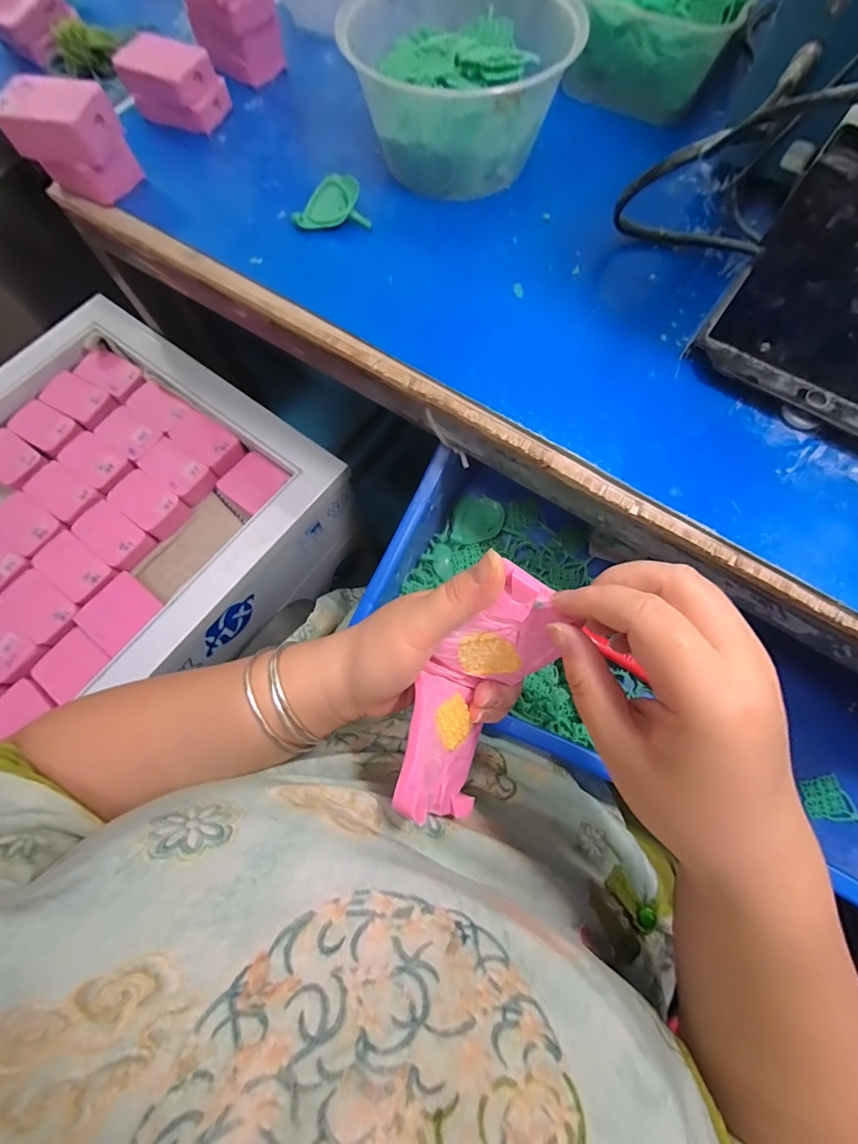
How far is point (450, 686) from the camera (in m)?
0.199
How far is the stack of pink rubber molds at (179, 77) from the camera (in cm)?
38.4
